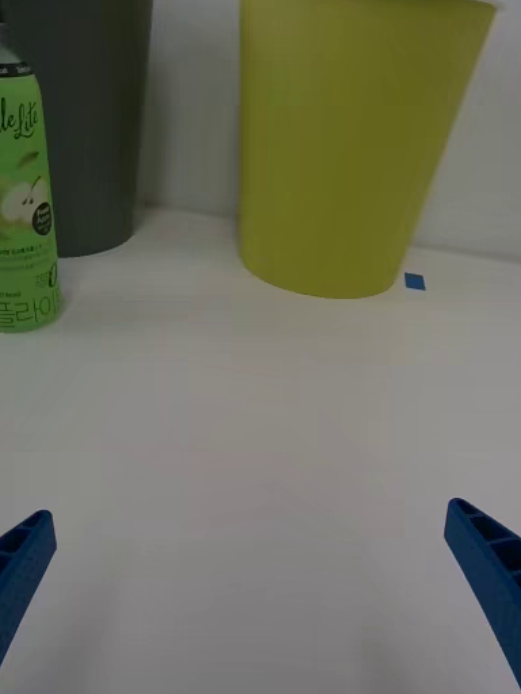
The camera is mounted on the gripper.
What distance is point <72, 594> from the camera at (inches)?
8.3 in
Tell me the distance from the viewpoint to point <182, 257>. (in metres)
0.516 m
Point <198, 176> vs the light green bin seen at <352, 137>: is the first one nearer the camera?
no
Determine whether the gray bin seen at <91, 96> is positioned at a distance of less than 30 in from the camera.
yes
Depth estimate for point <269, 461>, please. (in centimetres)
29.2 cm
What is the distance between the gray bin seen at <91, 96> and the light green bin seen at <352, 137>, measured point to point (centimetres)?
20.8 cm
